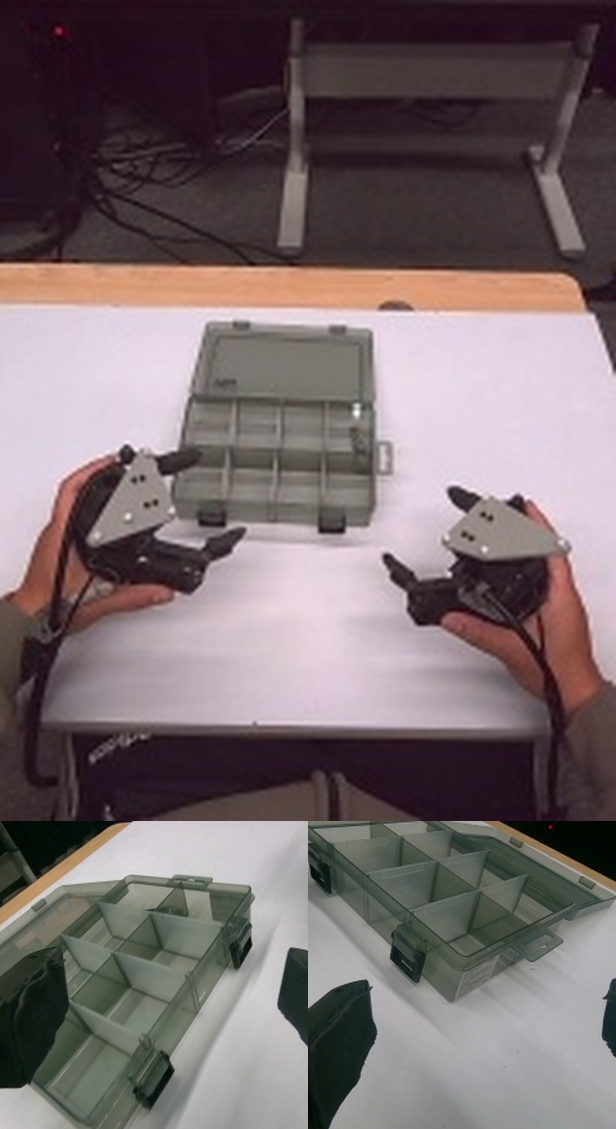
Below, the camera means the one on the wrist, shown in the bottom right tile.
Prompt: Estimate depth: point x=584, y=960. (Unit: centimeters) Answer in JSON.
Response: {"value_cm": 24.6}

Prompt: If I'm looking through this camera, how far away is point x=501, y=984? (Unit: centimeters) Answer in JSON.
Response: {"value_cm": 20.2}

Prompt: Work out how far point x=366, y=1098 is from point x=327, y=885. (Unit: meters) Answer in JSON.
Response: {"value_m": 0.170}

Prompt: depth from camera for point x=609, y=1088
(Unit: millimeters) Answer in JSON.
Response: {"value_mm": 161}

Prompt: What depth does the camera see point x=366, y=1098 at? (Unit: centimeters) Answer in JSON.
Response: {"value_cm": 13.0}

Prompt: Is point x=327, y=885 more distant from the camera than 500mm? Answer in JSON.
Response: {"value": false}

